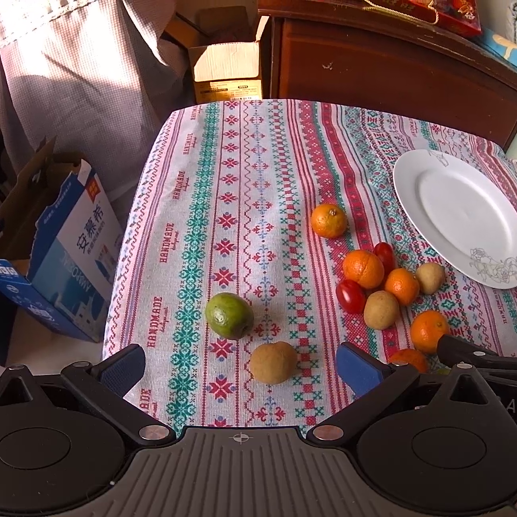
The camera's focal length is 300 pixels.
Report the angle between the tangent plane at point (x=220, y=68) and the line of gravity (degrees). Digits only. 8
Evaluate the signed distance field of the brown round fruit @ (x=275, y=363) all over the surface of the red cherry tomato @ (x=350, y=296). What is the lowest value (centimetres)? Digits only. 5.7
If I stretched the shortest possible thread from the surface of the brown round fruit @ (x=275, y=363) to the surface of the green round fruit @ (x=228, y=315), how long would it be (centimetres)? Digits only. 1.4
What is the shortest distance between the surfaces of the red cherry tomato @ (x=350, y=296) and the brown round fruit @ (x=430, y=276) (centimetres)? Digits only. 5.4
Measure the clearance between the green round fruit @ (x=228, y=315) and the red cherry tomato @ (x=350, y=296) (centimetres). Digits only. 6.7
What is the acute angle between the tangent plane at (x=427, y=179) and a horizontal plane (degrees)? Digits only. 8
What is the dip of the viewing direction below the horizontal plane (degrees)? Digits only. 56
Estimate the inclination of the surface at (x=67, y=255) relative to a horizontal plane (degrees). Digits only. 89
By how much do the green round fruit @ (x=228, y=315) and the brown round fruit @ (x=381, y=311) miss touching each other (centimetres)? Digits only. 8.2
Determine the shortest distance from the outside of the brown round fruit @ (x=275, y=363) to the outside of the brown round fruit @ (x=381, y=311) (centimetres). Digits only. 6.2
